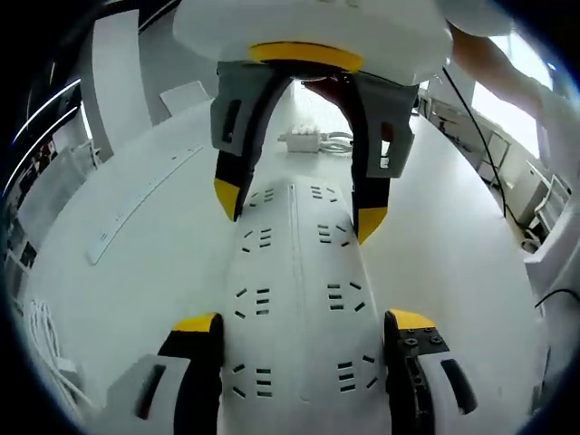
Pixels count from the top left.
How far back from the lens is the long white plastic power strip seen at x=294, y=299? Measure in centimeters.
roughly 9.9 centimeters
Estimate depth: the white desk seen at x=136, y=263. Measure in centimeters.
roughly 14.5 centimeters
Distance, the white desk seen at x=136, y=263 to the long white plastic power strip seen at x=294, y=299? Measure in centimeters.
roughly 17.4 centimeters
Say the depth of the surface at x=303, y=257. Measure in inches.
roughly 4.6 inches
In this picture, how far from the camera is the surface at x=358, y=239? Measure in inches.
roughly 5.6 inches
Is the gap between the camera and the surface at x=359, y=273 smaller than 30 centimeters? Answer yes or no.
yes
